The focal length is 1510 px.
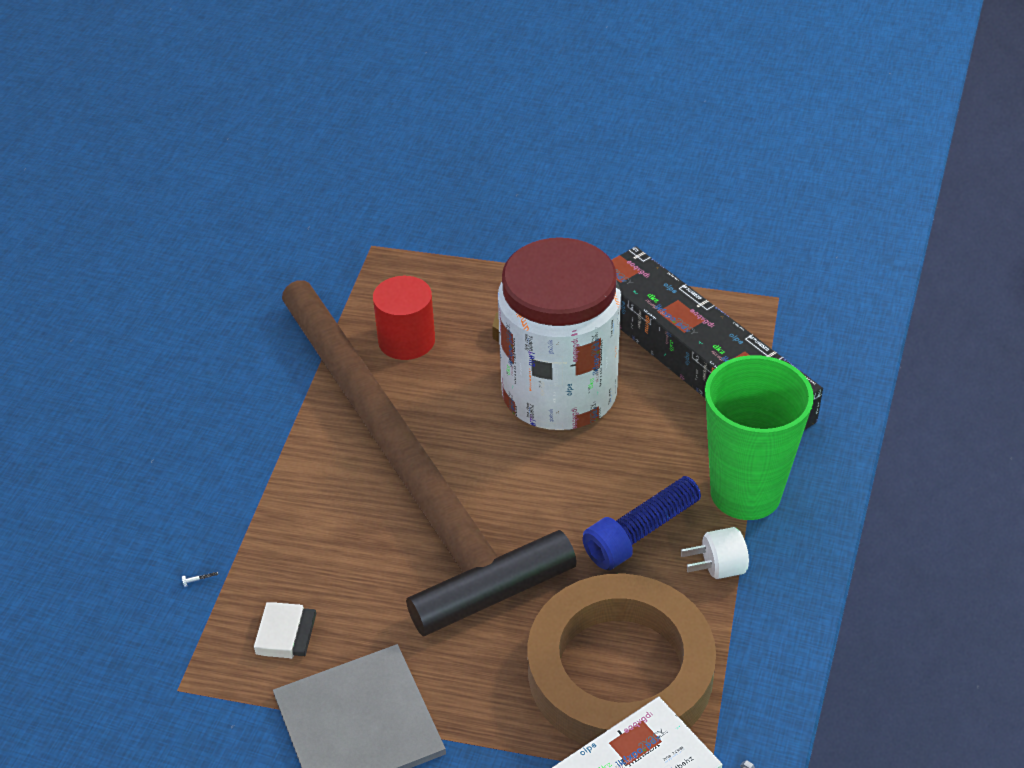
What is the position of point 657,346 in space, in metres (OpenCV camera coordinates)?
(0.108, -0.028, 1.121)

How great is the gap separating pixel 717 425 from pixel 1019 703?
94.0 centimetres

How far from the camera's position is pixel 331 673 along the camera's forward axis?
0.935 m

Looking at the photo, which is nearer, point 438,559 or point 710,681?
point 710,681

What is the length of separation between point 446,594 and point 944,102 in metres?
0.700

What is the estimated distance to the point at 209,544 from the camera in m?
1.017

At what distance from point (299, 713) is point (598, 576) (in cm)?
20.4

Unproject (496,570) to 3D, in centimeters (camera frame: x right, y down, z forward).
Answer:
(-1.0, 11.9, 96.3)

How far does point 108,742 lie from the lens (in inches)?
35.90

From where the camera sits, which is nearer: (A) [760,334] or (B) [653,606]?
(B) [653,606]

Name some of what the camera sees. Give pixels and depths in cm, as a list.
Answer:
- cup (748, 452): 96.2 cm

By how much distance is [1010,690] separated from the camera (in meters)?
1.730

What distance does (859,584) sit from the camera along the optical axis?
6.036 ft

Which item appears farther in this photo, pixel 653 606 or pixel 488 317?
pixel 488 317

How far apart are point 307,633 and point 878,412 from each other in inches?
17.18

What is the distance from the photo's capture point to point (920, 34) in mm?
1428

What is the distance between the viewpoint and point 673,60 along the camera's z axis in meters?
1.407

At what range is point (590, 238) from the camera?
4.038 feet
